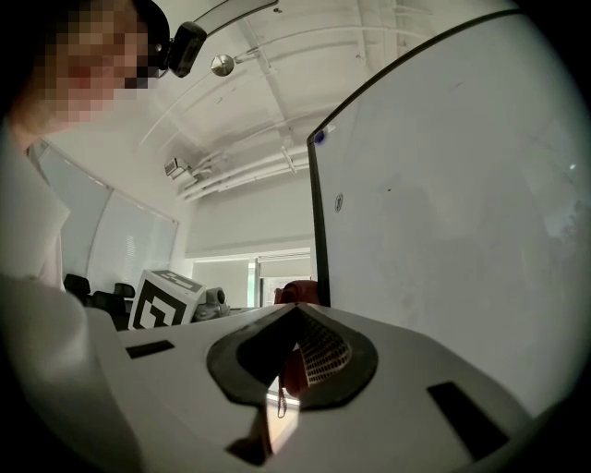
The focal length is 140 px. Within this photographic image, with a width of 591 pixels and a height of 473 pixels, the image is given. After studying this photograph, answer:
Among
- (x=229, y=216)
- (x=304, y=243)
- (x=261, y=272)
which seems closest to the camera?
(x=304, y=243)

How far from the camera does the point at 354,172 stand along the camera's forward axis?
0.577 ft

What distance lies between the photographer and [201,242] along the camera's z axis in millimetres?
2059

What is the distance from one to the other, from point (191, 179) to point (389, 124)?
2.85m

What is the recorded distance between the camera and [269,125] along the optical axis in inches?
75.55

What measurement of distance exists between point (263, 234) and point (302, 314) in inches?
67.04

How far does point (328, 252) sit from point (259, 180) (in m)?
2.17

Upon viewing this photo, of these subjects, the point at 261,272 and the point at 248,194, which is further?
the point at 248,194

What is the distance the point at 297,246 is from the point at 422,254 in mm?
1462

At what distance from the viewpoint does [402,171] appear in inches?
4.77

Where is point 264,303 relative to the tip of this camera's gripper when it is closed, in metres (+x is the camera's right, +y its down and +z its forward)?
(-0.407, 0.844, 1.574)

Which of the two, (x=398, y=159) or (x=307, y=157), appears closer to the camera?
(x=398, y=159)

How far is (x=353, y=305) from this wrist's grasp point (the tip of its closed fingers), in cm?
8.2

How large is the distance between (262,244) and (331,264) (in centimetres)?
159.5

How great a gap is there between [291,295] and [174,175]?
2.99 metres

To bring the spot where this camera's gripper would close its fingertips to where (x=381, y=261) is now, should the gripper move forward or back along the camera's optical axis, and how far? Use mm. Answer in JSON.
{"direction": "forward", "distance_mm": 20}

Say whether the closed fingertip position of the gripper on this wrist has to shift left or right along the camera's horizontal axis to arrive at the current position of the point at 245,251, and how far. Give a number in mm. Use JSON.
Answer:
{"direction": "left", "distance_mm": 660}

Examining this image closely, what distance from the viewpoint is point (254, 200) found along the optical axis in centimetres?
196.9

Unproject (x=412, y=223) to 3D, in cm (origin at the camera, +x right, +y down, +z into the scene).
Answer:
(10.8, -1.1, 10.8)

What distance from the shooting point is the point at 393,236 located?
0.12 meters

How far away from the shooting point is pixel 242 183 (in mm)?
1893

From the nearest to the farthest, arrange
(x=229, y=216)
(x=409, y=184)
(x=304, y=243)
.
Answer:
(x=409, y=184) < (x=304, y=243) < (x=229, y=216)

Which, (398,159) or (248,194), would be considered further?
(248,194)

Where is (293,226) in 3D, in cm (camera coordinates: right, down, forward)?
(-3.9, -9.2, 165.2)

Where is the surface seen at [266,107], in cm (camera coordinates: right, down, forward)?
(-44.7, -189.1, 163.0)

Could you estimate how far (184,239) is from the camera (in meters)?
2.10

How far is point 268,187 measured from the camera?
6.435 ft
